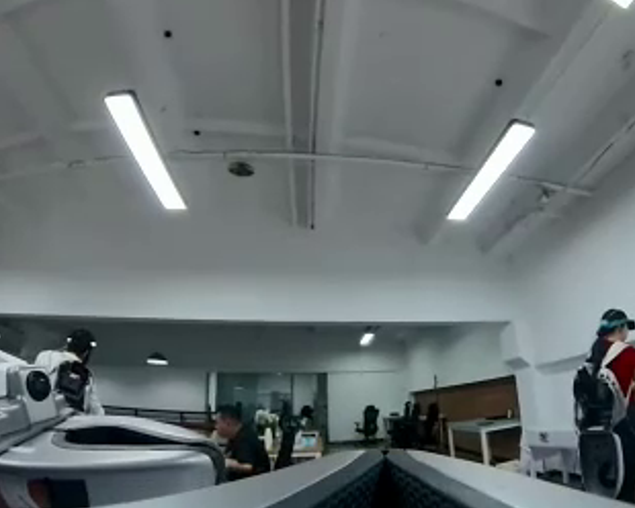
please estimate depth for the point at column 267, row 144
Tell me briefly. -> Approximately 2.93 m.
I'd like the distance from the camera to the point at column 578, row 298. Tell me briefly. -> That's 2.37 m.
Is the point at column 144, row 191 less than 2 m away from where the picture was taken? Reply YES or NO. -> NO.
Which is closer to where the photo was taken from, the point at column 203, row 355 or the point at column 613, row 285? Tell me briefly. -> It's the point at column 613, row 285.
Distance between the point at column 267, row 144 and the point at column 144, row 191 please
Tell me briefly. -> Roughly 1.70 m.
Let me check the distance from the point at column 203, row 355 to the point at column 580, row 252. Tell me briefly. -> Straight line: 5.87 m.
Depth reading at the point at column 580, row 252? Tell me briefly. -> The camera is 2.38 m from the point at column 580, row 252.
